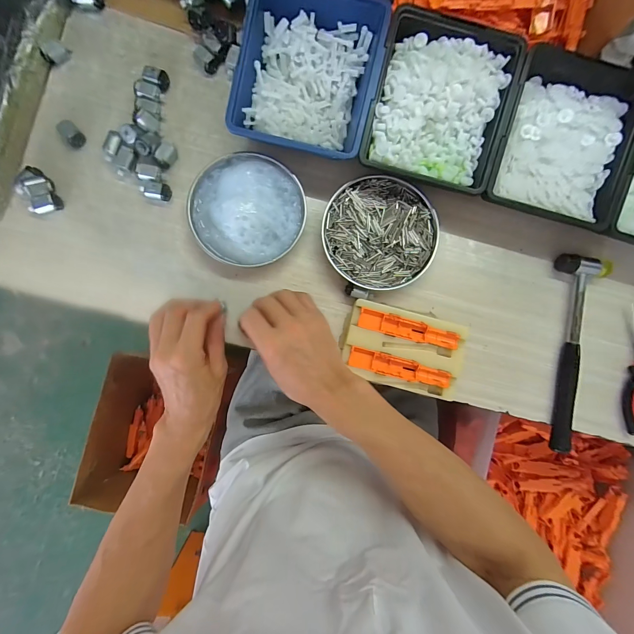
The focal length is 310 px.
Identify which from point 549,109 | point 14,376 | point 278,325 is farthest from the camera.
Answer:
point 14,376

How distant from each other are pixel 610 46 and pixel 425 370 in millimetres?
436

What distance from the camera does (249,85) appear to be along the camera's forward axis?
0.346 meters

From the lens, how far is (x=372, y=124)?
0.336 metres

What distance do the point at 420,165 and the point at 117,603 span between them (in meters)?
0.516

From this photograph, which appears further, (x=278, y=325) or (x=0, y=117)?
(x=0, y=117)

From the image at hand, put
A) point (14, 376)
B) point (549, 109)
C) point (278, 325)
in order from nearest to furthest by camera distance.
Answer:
point (278, 325), point (549, 109), point (14, 376)

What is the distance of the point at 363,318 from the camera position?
363 millimetres

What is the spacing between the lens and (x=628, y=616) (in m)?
0.509

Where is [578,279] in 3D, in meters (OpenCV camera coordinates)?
(0.323, -0.046, 0.386)

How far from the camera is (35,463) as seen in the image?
3.212 ft

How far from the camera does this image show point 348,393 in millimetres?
304

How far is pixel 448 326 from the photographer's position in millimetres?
371

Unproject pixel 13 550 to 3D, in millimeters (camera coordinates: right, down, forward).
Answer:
(-950, 730, 980)

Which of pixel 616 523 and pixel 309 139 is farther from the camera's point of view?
pixel 616 523

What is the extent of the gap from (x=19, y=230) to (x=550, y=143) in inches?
24.23

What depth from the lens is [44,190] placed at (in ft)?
1.172

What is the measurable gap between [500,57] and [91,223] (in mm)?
494

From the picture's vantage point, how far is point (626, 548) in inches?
21.15

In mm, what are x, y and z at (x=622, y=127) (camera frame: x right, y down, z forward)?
(337, -209, 345)

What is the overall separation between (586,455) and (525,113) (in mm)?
626

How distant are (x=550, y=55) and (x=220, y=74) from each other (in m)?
0.409
